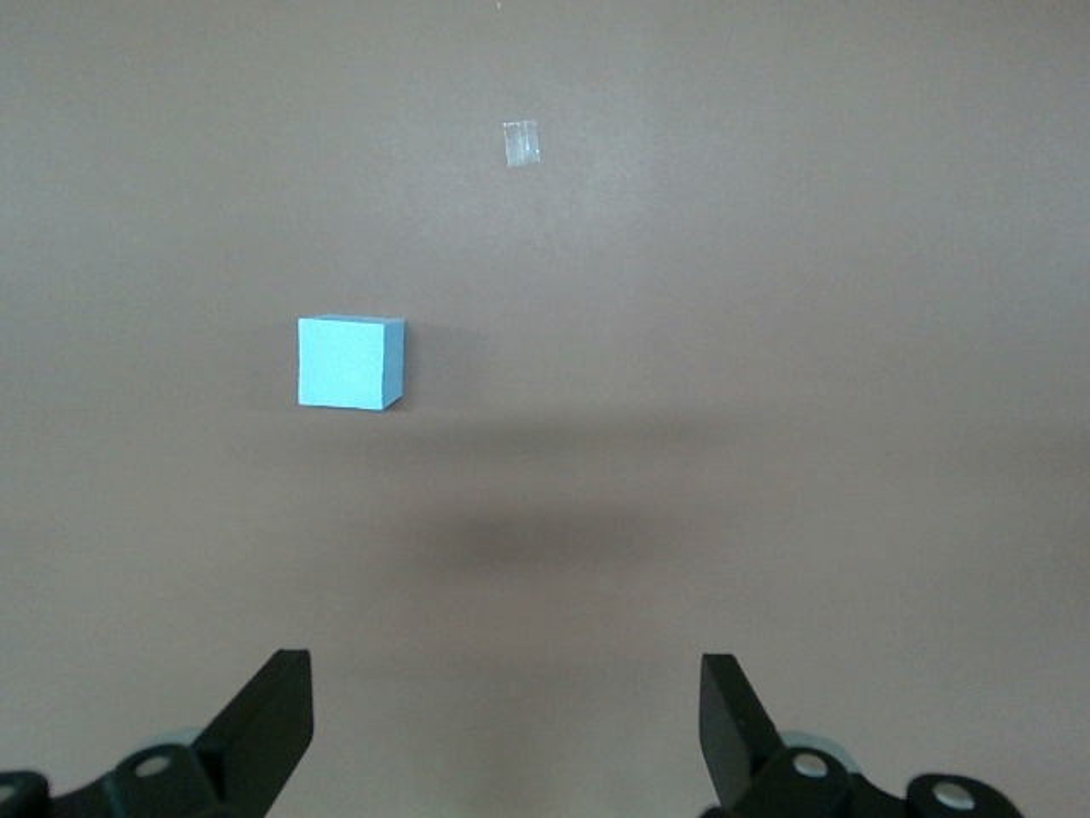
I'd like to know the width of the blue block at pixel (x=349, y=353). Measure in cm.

about 7.2 cm

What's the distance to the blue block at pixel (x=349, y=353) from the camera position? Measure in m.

about 0.455 m

